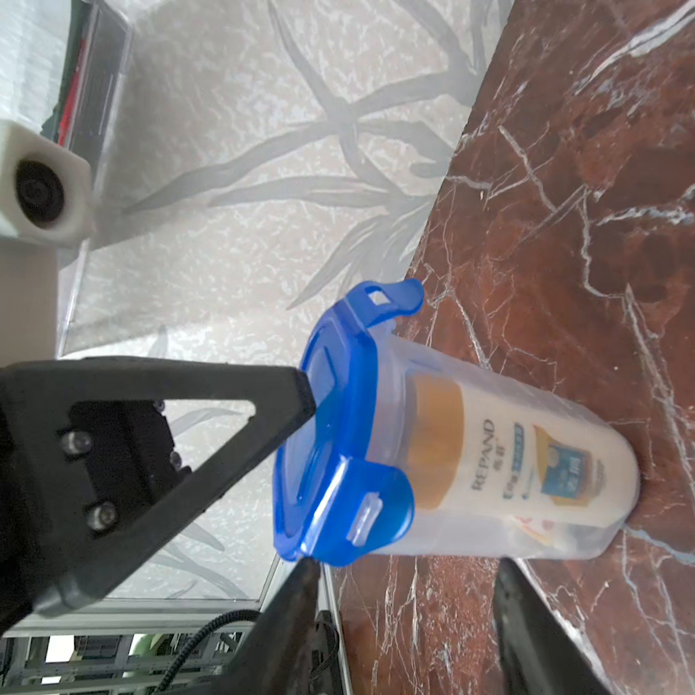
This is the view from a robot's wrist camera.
Q1. Where does the plastic container near x=439, y=459 sit, left or right, with respect to the gripper? Answer in JSON.
A1. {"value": "right"}

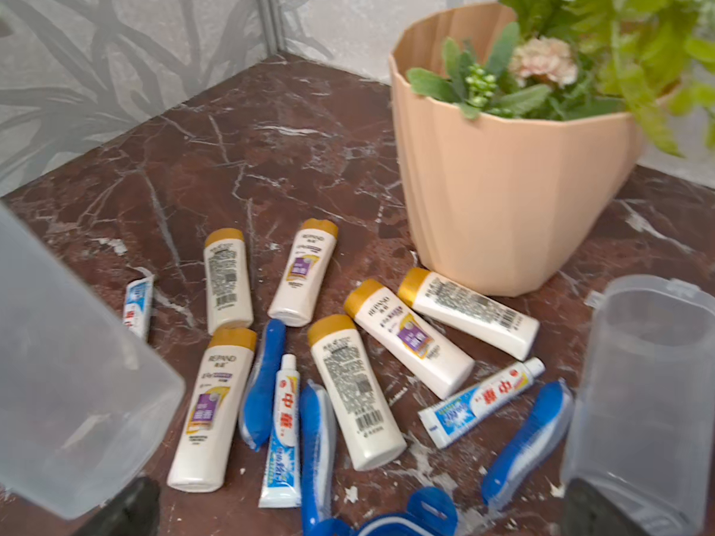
Q2. Where does the white-blue toothpaste tube near x=283, y=453 sit, left or right, with respect to the gripper? Answer in JSON.
A2. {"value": "left"}

